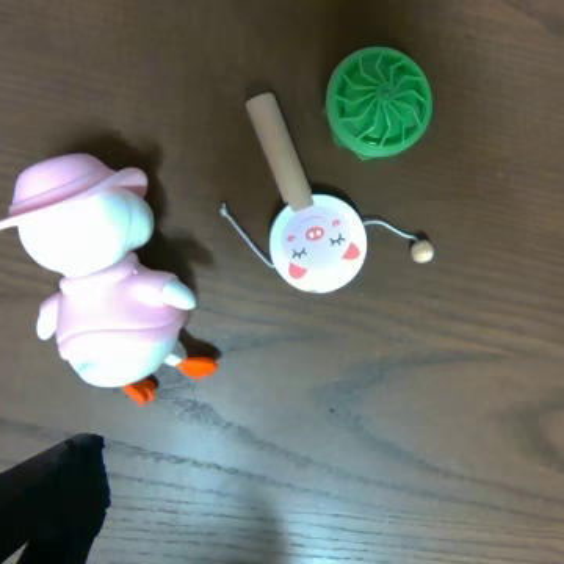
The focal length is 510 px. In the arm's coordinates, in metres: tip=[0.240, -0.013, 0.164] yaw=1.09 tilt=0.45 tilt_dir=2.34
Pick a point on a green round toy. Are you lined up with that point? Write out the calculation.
Green round toy: pixel (378, 99)
Going straight down, the gripper lands at: (288, 335)
Error right in the picture: about 0.039 m
Error up in the picture: about 0.115 m
Picture right, in the arm's axes = (cos(yaw), sin(yaw)) = (cos(1.09), sin(1.09)) = (0.462, 0.887)
Picture up, in the arm's axes = (-sin(yaw), cos(yaw)) = (-0.887, 0.462)
Move = error right * picture right + error up * picture up = 0.039 * (0.462, 0.887) + 0.115 * (-0.887, 0.462) = (-0.084, 0.088) m
Goal = tip + move = (0.240, -0.013) + (-0.084, 0.088) = (0.156, 0.075) m
Distance to move = sqrt((-0.084)^2 + 0.088^2) = 0.122 m
Lined up (within 0.02 m)? 0.122 >= 0.02, so no
